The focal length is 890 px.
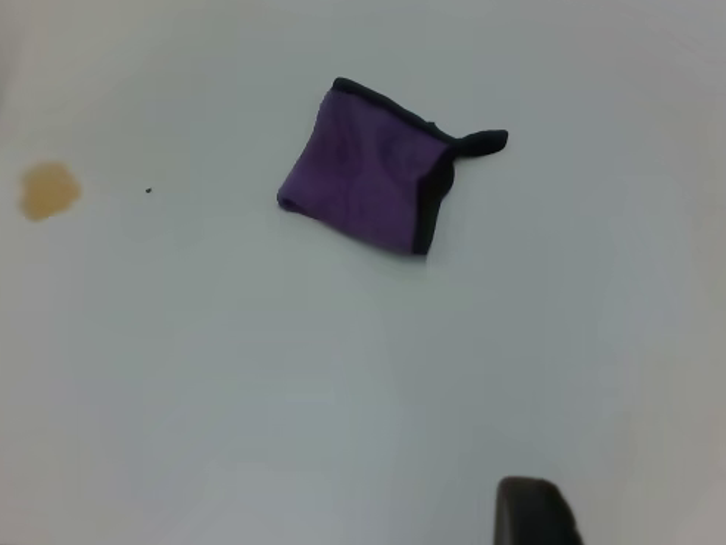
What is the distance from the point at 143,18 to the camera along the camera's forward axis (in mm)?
676

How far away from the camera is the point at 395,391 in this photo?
0.527 m

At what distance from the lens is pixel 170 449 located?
500 mm

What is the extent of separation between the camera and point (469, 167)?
2.026 feet

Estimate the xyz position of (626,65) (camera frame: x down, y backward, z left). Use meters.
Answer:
(-0.151, -0.674, -0.192)

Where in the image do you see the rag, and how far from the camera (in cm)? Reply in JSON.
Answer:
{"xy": [377, 184], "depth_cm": 59.5}

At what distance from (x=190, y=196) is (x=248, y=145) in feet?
0.188

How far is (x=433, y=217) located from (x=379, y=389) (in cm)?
12.6

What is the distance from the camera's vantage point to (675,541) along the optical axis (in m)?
0.489

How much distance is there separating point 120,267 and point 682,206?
1.211 feet

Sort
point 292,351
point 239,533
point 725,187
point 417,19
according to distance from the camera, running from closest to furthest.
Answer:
point 239,533, point 292,351, point 725,187, point 417,19

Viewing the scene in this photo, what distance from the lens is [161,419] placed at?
0.509 m

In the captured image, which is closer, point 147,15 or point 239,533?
point 239,533

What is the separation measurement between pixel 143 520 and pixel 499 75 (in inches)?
15.68

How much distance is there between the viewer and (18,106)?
0.625m

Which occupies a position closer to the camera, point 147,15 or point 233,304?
point 233,304

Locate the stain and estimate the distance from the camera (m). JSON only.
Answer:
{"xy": [49, 193], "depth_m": 0.588}

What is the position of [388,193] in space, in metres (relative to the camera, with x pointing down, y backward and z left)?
(-0.052, -0.592, -0.016)

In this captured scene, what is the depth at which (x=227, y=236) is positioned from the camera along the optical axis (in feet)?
1.894
